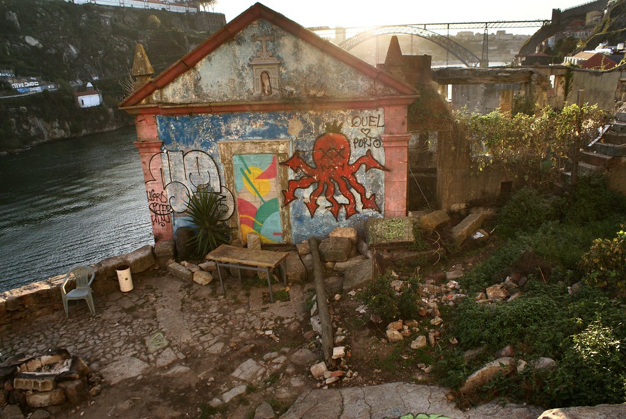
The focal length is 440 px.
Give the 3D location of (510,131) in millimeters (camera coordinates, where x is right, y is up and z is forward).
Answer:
(4427, 1760, 9773)

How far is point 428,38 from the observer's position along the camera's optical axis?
35.2 meters

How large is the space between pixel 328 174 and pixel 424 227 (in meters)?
2.39

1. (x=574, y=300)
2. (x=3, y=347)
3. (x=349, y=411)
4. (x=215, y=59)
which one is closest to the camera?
(x=349, y=411)

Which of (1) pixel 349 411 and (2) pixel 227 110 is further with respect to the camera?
(2) pixel 227 110

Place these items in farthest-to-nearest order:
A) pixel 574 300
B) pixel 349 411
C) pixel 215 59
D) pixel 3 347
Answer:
pixel 215 59 > pixel 3 347 > pixel 574 300 > pixel 349 411

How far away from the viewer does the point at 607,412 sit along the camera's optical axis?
3.76 meters

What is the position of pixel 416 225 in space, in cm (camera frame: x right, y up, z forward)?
(221, -34, 930)

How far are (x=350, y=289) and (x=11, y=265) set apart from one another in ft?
58.1

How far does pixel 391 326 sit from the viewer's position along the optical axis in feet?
21.1

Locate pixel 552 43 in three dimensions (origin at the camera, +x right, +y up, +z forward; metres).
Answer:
(19.83, 13.76, 35.97)

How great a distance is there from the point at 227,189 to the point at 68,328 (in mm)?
4021

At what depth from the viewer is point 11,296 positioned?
7844 mm

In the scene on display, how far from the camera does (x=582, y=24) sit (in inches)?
1521

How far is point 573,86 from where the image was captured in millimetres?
18156

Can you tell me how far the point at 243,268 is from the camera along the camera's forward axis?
8.15 meters

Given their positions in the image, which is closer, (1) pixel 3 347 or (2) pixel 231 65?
(1) pixel 3 347

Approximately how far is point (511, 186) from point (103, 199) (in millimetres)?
25344

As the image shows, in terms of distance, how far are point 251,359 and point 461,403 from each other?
3111 millimetres

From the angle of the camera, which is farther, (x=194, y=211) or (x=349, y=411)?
(x=194, y=211)

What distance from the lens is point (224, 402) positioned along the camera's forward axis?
5711 millimetres

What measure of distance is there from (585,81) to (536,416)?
56.3ft

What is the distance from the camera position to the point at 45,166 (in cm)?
3725
